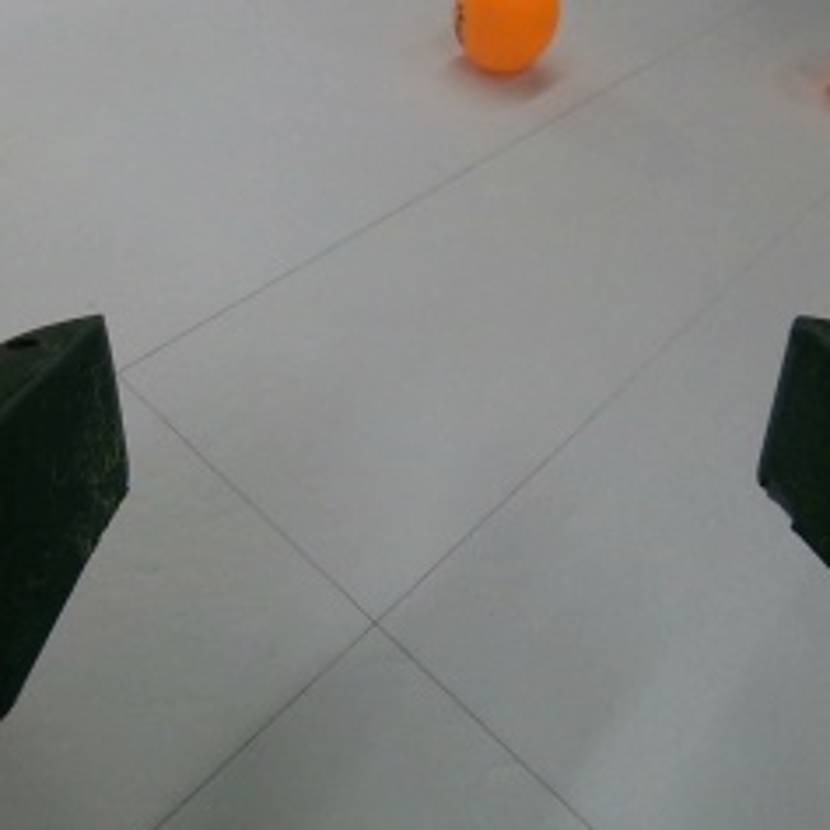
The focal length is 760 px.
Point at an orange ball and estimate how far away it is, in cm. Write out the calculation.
Pixel: (513, 43)
Endpoints: (460, 36), (551, 36)
Apparent size = 551 - 460 = 91 px
True size ≈ 3.4 cm
Distance = focal length × true size / apparent size = 760 × 3.4 / 91 = 28.4 cm
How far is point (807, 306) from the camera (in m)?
0.22
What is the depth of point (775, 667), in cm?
15.2
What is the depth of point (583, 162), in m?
0.26
